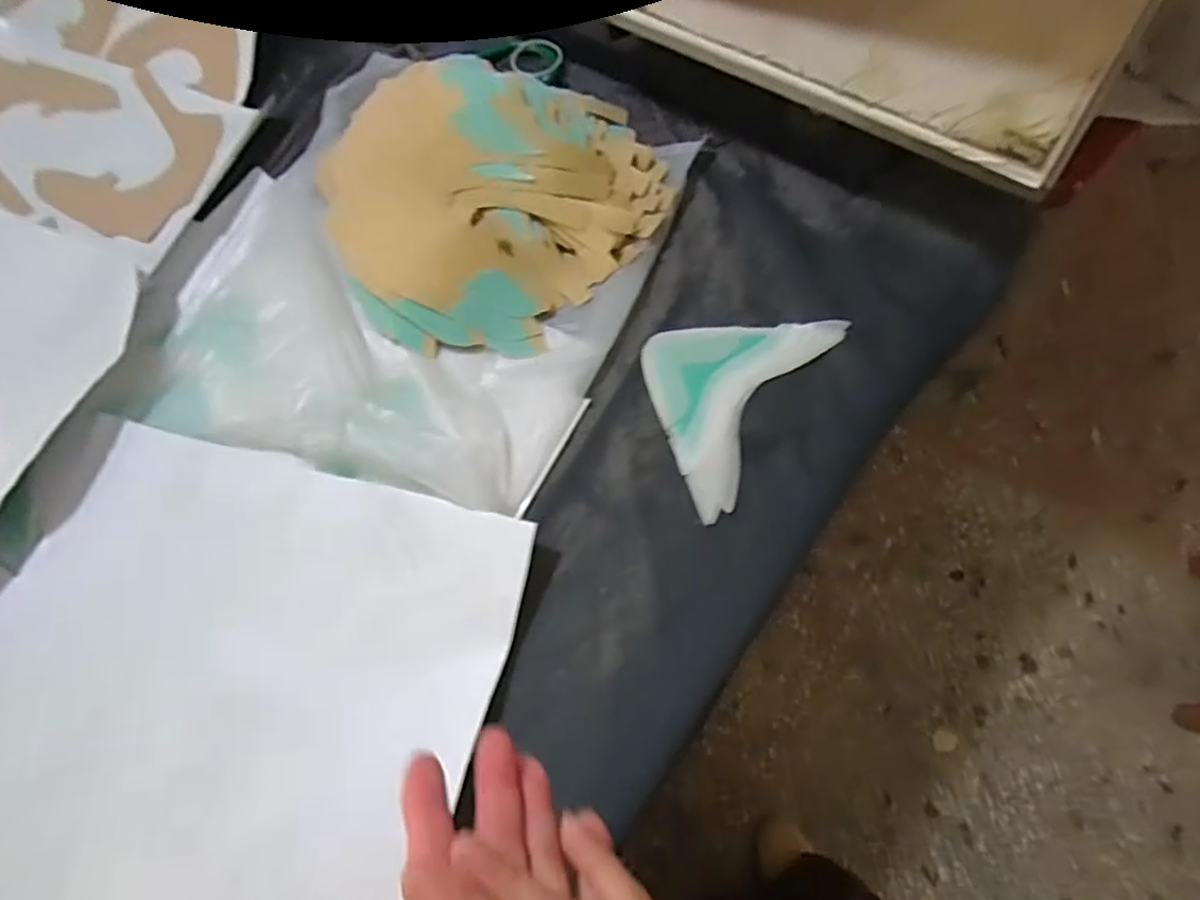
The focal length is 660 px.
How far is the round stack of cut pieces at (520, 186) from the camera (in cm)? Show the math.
Edges: (322, 191), (677, 191)
Physical size ≈ 29.7 cm
Size in pixels = 677 − 322 = 355 px
Distance = focal length × physical size / size in pixels = 660 × 29.7 / 355 = 55.2 cm
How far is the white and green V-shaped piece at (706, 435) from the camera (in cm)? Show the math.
Edges: (837, 319), (705, 525)
Physical size ≈ 19.2 cm
Size in pixels = √((837 − 705)² + (525 − 319)²) = 245 px
Distance = focal length × physical size / size in pixels = 660 × 19.2 / 245 = 51.7 cm
